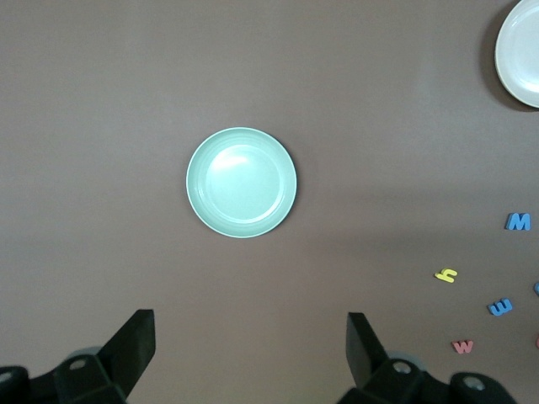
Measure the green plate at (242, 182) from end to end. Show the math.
Actual size ≈ 19.9 cm
Edges: (242, 127), (242, 237)
Size in pixels = 237 − 127 = 110 px
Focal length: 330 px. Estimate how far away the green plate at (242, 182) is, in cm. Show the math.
Depth = focal length × actual size / size in pixels = 330 × 19.9 / 110 = 59.7 cm
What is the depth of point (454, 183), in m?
0.602
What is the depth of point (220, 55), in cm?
58.2
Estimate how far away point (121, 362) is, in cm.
11.7
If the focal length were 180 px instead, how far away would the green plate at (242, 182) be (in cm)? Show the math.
Depth = focal length × actual size / size in pixels = 180 × 19.9 / 110 = 32.6 cm
